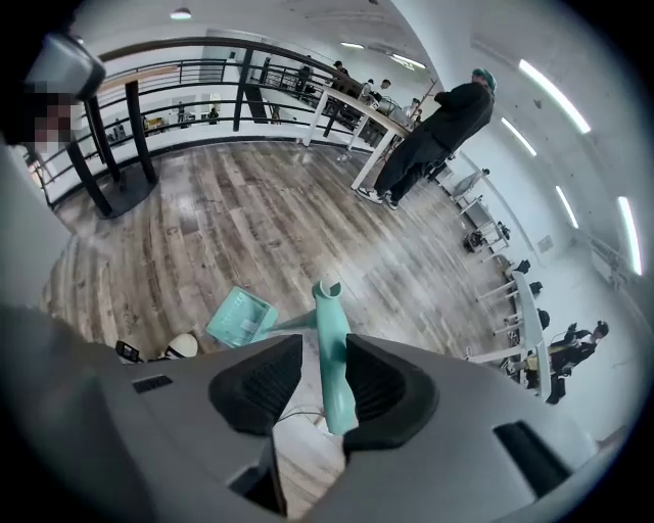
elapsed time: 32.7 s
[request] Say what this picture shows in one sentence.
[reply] A fisheye view from a gripper holding a teal plastic object above a wood-look floor, with people, tables and a railing in the room beyond.
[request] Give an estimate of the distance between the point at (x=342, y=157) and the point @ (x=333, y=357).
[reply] roughly 222 centimetres
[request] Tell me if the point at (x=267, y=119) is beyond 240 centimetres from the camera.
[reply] No.
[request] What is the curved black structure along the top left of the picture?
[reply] It's a railing with black posts and horizontal bars.
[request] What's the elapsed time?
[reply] 32.7 s
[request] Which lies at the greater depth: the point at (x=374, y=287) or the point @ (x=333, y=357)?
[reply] I'd go with the point at (x=374, y=287).
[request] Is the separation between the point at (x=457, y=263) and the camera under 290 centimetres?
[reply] Yes.
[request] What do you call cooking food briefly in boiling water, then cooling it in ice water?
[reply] Blanching
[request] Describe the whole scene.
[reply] It's an indoor space with a wood-look floor, white walls and bright strip lights on the ceiling. A person in dark clothes and a cap stands by a white table near a curved railing, and more people and tables are in the background. In the foreground, a gripper with black ridged fingers has a teal plastic object between them.
